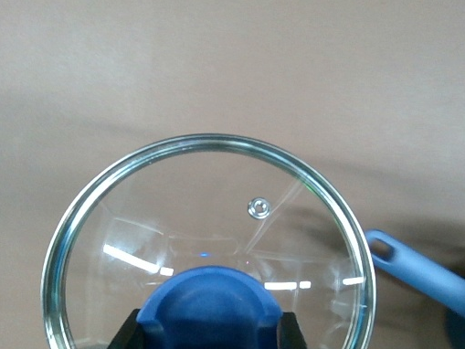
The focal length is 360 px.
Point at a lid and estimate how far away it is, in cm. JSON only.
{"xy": [197, 200], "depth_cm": 39.0}
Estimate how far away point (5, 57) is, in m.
0.376
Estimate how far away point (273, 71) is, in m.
0.373
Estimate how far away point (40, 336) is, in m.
0.457
